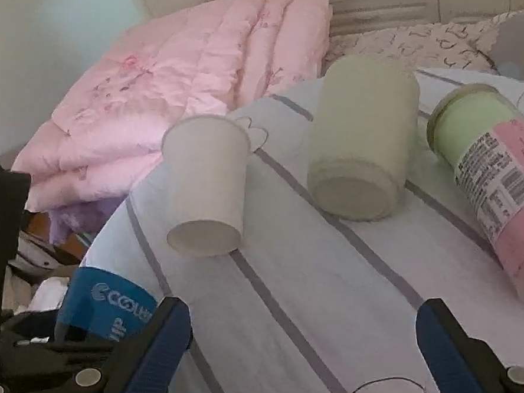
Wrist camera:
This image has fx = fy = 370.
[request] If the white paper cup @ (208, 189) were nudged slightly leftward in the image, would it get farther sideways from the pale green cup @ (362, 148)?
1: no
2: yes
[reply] 2
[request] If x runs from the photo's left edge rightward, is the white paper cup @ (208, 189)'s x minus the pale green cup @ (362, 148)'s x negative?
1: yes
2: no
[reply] 1
